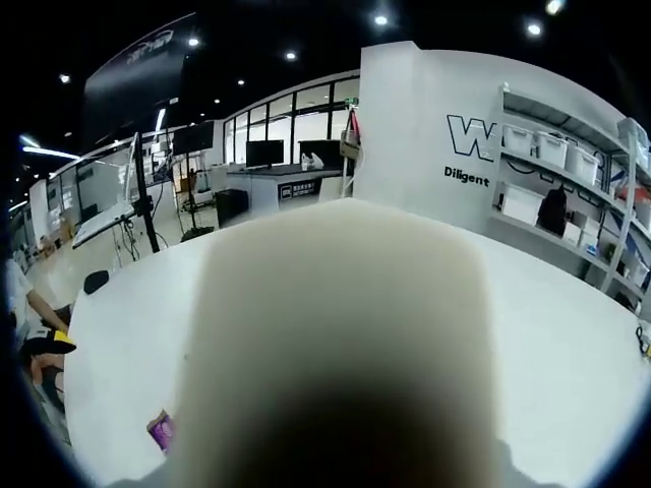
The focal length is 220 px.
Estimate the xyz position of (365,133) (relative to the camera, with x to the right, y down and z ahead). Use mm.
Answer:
(339, -1415, 2168)

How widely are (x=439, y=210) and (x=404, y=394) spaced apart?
2.364m

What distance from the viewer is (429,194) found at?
7.205 feet

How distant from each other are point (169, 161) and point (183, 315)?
174.85 inches

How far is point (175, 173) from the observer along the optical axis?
13.450 feet

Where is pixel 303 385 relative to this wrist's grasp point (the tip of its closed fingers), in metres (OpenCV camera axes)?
(-0.047, 0.088, 0.075)

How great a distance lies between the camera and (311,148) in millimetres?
3119

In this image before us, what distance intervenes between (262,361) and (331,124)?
3669 mm

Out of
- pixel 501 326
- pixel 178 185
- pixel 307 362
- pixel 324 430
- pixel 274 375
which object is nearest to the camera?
pixel 324 430

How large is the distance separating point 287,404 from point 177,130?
2.725m

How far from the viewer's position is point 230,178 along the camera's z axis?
7.652 feet

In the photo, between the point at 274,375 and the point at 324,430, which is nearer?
the point at 324,430

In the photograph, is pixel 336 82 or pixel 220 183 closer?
pixel 336 82

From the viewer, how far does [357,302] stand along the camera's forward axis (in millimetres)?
337

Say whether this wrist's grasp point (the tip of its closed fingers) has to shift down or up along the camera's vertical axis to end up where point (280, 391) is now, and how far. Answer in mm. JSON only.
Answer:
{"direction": "down", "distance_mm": 92}

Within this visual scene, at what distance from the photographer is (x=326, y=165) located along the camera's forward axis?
2352 millimetres

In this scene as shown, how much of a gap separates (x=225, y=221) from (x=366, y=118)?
80.83 inches

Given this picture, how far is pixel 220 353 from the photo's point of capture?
22.6cm

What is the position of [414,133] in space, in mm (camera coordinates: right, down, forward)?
(886, -1388, 2023)

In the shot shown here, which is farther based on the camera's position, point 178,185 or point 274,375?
point 178,185

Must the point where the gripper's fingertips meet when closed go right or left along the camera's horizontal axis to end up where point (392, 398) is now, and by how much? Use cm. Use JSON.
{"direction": "right", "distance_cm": 4.9}

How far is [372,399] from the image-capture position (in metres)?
0.190

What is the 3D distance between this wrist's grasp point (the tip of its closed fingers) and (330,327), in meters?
0.165

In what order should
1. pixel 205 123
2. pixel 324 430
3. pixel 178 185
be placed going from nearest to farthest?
pixel 324 430
pixel 205 123
pixel 178 185

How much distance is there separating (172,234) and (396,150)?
326.7 cm

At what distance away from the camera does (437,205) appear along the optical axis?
7.144 ft

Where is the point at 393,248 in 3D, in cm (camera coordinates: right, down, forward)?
(14.4, -1.9, 53.0)
